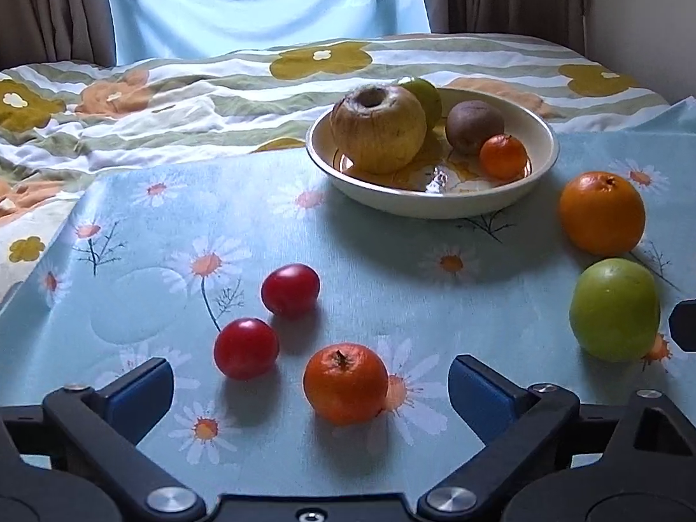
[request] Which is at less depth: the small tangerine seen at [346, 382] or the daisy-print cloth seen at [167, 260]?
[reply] The small tangerine, by the look of it.
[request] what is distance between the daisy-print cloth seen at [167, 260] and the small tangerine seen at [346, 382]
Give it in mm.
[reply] Estimated: 181 mm.
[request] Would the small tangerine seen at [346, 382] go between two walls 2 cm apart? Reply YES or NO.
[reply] NO
